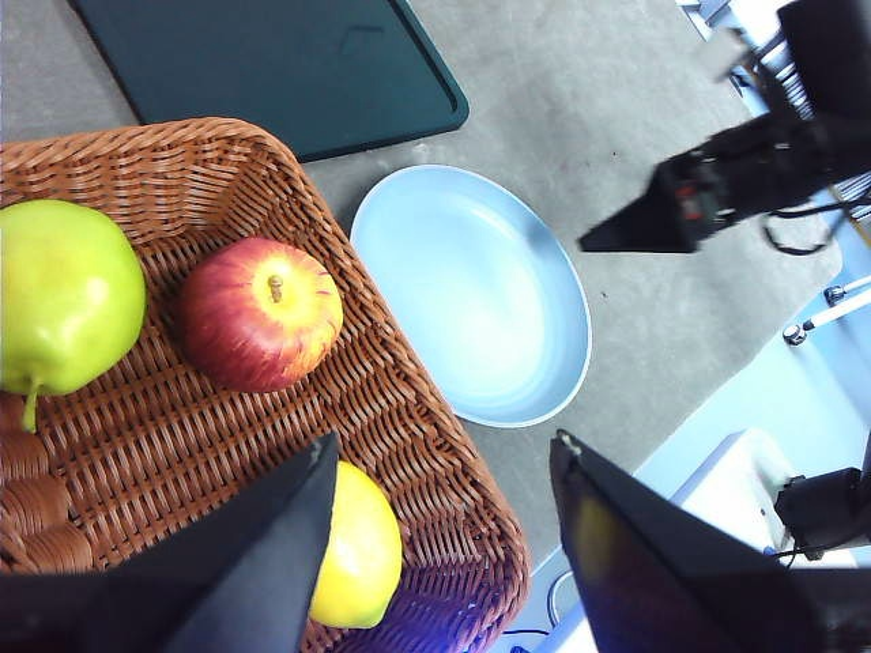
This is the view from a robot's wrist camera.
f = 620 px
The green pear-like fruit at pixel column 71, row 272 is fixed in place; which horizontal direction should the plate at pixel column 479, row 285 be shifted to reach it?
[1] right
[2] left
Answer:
2
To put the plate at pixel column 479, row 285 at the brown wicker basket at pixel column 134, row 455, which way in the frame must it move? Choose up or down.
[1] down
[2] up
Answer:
1
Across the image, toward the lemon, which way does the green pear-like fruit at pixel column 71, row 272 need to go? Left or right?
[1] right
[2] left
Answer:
1
